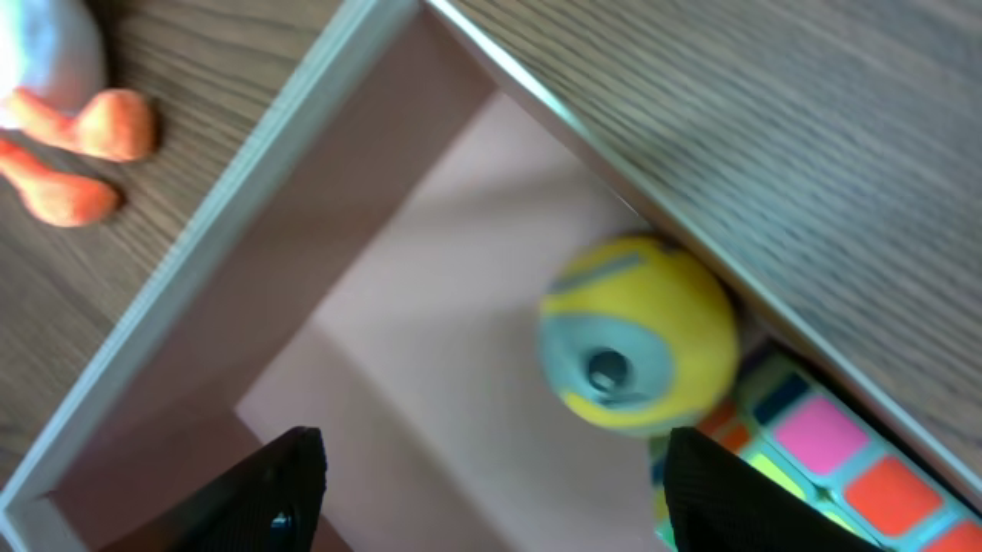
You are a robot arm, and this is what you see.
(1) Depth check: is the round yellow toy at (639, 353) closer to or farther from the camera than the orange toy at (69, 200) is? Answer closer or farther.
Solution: closer
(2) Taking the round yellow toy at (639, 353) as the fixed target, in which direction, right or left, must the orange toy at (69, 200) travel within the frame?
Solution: right
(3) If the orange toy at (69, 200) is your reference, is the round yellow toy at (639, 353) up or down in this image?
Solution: down
